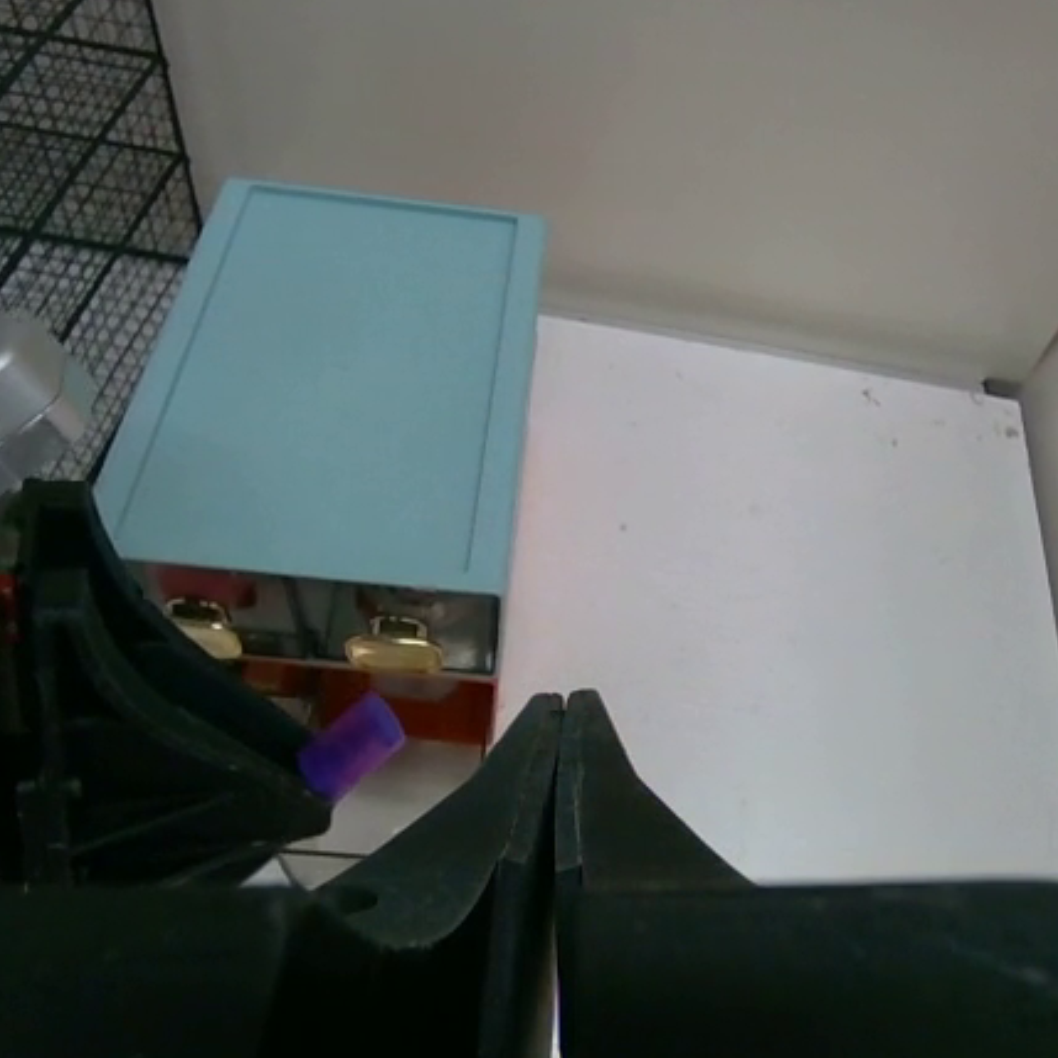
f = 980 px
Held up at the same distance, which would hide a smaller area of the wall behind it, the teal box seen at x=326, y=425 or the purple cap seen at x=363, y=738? The purple cap.
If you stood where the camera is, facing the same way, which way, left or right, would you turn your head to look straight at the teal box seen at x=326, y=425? Left.
